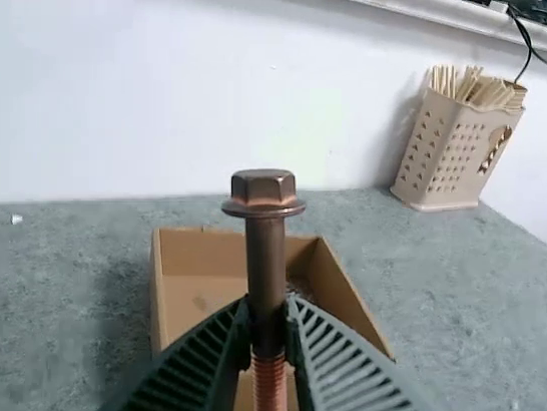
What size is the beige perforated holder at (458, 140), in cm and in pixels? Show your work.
Actual span ≈ 15.4 cm
Opposite edges: (435, 210), (472, 107)
Span in the image = √((472 − 435)² + (210 − 107)²) = 109 px
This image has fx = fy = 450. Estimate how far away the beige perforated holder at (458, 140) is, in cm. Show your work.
Distance = focal length × actual span ÷ span in the image = 450 × 15.4 ÷ 109 = 63.6 cm
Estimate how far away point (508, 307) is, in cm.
48.9
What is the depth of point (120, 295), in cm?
36.3
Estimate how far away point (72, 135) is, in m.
0.432
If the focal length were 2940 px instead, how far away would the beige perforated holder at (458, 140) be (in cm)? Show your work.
Distance = focal length × actual span ÷ span in the image = 2940 × 15.4 ÷ 109 = 415.4 cm
